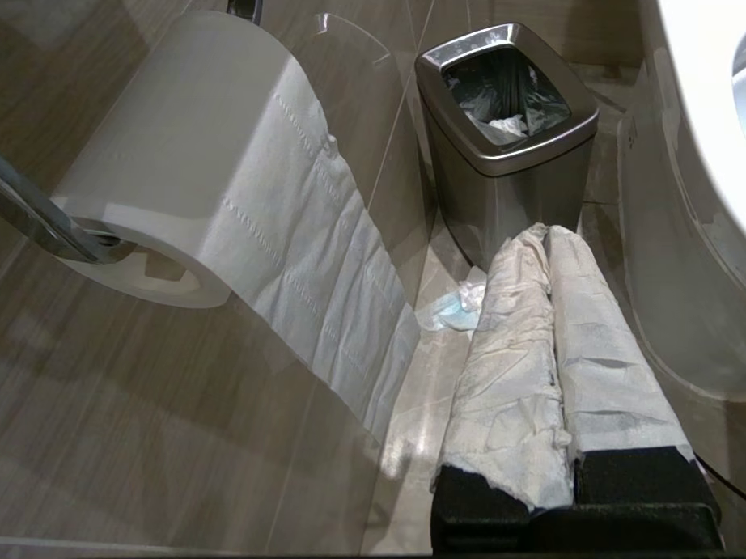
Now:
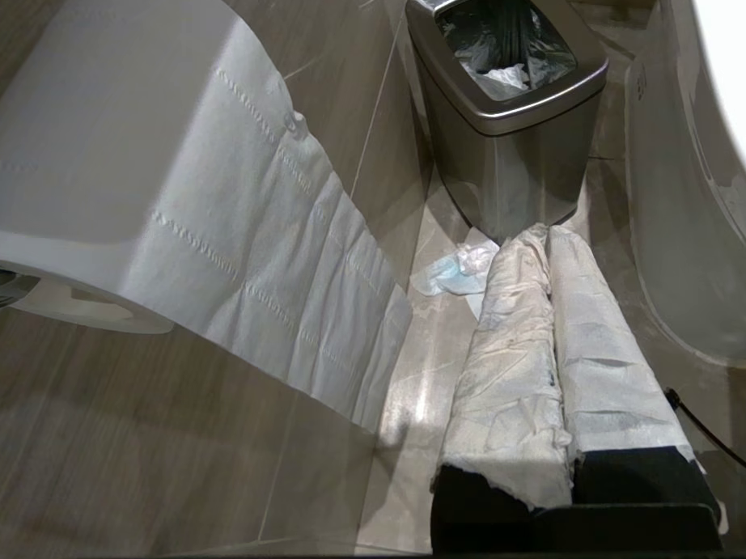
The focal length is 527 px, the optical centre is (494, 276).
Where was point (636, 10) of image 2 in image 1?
[626, 69]
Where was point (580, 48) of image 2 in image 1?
[573, 98]
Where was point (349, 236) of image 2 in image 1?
[367, 249]
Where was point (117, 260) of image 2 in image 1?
[197, 232]
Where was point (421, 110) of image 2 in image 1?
[427, 158]
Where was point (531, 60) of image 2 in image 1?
[529, 111]
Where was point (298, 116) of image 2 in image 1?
[332, 138]
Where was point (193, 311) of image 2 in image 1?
[247, 285]
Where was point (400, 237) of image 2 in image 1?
[405, 273]
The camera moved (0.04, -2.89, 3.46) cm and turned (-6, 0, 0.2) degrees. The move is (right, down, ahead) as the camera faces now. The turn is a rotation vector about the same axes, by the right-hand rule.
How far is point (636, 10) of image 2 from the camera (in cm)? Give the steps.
In image 1: (626, 69)
Lens distortion: small
With the camera's turn undone = (626, 69) rotated by (6, 0, -0.2) degrees = (632, 2)
Parallax in y = 2 - 10 = -8 px, too small to triangulate
Depth ~ 102.8 cm
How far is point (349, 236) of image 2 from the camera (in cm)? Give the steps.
In image 1: (367, 249)
Lens distortion: small
With the camera's turn undone = (367, 249) rotated by (6, 0, -0.2) degrees = (365, 194)
Parallax in y = 194 - 236 = -42 px
Pixels from centre = 194 - 276 = -82 px
Depth = (focal length * move down - pixels from centre * move ahead) / parallax = (527 * (-2.89) - (-82) * 3.46) / (-42) = (-1523.03 - (-283.72)) / (-42) = -1239.31 / (-42) = 29.5 cm
